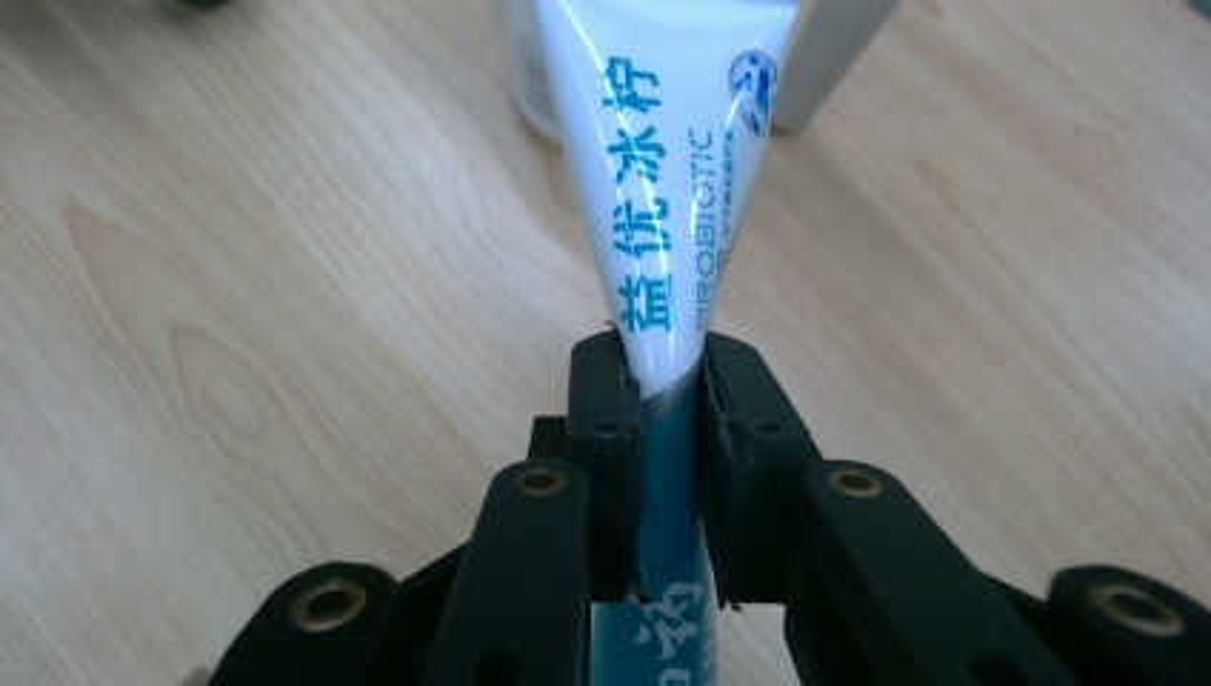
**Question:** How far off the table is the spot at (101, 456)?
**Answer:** Roughly 0.0 centimeters.

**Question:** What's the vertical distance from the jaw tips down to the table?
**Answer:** Roughly 8.2 centimeters.

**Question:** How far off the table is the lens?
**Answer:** Roughly 19.3 centimeters.

